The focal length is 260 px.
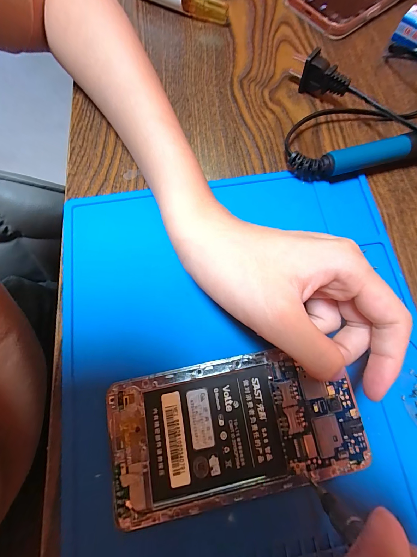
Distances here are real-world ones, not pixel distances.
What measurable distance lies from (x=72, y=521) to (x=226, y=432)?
9.0cm

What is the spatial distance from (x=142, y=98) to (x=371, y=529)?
21.8 cm

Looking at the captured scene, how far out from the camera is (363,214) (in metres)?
0.187

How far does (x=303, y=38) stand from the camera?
0.770 feet

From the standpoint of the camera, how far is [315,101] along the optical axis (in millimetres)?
215

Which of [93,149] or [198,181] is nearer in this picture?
[198,181]

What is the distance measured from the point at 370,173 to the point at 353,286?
134 millimetres

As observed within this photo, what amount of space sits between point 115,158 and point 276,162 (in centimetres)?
13.0

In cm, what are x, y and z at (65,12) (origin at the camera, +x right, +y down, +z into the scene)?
(-9.6, -18.0, 16.9)

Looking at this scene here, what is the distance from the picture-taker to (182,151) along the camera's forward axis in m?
0.146

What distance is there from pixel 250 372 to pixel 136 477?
0.082 m

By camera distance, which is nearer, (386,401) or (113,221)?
(386,401)

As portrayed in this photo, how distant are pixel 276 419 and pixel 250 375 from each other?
0.090 ft

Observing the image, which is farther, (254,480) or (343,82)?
(343,82)

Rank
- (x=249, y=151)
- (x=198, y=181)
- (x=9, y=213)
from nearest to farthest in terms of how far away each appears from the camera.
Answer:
1. (x=198, y=181)
2. (x=249, y=151)
3. (x=9, y=213)

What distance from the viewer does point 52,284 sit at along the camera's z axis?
1.666 ft

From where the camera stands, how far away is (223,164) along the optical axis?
201mm

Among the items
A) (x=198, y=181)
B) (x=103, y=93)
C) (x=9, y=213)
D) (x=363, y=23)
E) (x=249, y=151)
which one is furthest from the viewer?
(x=9, y=213)

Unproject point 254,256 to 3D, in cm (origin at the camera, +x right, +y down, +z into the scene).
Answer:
(2.2, -1.1, 12.0)

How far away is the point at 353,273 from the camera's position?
112mm

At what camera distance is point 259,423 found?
0.152m

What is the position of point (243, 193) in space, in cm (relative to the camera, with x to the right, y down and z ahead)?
(2.9, -6.7, 19.7)

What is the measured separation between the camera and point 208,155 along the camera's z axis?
20.3 centimetres
